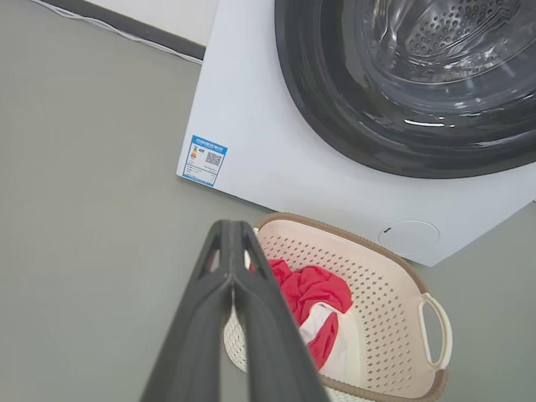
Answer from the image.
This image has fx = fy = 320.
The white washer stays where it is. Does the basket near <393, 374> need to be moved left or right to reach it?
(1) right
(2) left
(2) left
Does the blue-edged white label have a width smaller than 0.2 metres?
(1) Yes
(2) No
(1) Yes
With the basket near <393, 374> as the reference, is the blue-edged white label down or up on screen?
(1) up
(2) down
(1) up
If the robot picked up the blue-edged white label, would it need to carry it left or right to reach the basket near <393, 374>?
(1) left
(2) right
(2) right
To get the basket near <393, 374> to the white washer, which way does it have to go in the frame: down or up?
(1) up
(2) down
(1) up
